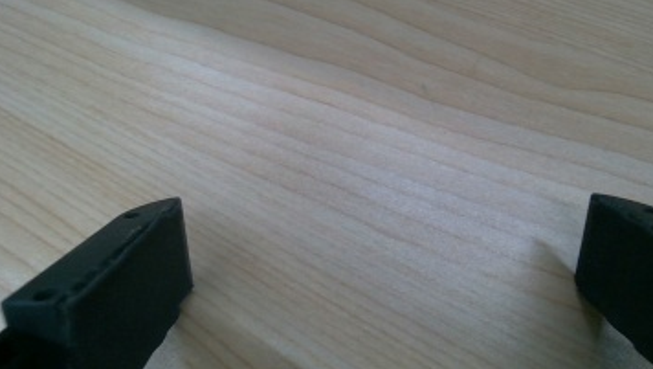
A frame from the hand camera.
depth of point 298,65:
0.13 metres
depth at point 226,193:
0.11 metres
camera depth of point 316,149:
0.12 metres
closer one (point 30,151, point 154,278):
point 154,278
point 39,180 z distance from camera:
0.11 metres
